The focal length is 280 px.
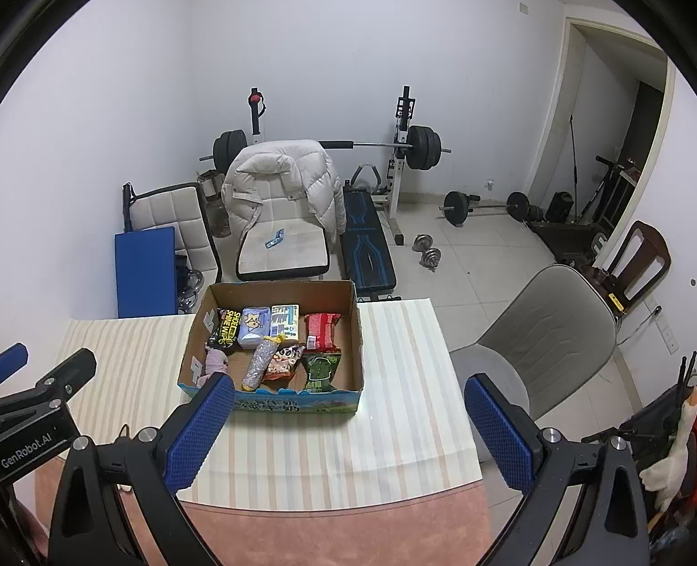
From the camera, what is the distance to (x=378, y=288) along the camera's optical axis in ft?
5.29

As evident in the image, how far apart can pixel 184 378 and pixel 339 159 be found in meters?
1.99

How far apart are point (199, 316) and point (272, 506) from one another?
41.5 cm

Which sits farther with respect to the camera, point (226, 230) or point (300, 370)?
point (226, 230)

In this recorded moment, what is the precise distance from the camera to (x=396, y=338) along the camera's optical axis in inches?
24.97

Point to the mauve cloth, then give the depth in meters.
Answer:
[215, 362], 0.514 meters

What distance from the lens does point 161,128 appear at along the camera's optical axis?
3.654ft

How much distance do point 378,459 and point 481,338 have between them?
695mm

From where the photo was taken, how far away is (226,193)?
4.207 ft

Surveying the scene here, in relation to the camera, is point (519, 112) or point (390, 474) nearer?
point (390, 474)

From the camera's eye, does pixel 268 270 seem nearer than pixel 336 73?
Yes

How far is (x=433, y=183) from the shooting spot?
235.4 cm

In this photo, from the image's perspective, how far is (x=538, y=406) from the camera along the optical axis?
720 millimetres

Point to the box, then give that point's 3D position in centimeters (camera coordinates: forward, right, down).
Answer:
(357, 332), at (53.0, 1.8, 9.6)

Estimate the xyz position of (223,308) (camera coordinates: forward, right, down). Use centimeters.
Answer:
(62.7, -30.6, 5.9)

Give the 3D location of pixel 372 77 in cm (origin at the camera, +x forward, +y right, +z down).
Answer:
(161.5, 18.0, -150.8)

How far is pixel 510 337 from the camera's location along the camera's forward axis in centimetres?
85.6

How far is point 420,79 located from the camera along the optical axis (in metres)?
1.64

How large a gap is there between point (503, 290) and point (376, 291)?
95.8cm

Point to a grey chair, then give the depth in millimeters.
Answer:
(553, 332), 701 millimeters
